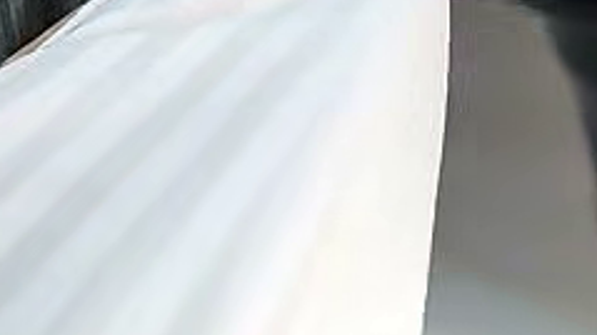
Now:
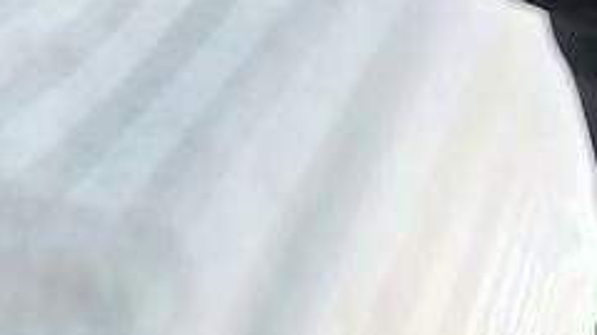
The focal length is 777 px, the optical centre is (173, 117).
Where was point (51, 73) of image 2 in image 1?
out of view
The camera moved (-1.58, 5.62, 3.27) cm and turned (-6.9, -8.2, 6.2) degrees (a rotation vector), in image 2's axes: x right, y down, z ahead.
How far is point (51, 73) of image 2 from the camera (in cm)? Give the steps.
Same point in image 1: out of view, so can't triangulate
Depth ≈ 26.6 cm
